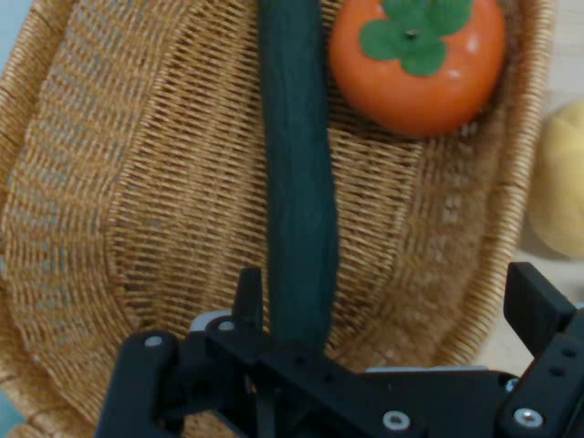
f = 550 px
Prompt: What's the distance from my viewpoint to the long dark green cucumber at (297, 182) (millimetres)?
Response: 277 mm.

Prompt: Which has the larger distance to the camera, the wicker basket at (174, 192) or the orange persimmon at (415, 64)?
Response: The wicker basket.

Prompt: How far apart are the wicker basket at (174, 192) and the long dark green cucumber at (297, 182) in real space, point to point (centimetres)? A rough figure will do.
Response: 9 cm.

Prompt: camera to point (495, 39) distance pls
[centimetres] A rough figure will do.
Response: 27 cm.

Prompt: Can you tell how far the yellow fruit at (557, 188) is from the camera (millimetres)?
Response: 253 mm.

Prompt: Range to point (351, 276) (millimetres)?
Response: 306 mm.

